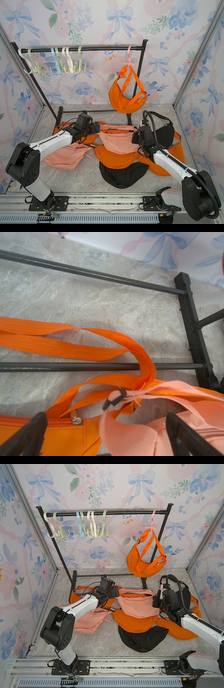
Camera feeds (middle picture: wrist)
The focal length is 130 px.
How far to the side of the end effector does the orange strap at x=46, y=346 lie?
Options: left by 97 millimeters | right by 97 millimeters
left by 97 millimeters

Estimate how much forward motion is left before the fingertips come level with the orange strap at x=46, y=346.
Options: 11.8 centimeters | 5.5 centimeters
11.8 centimeters

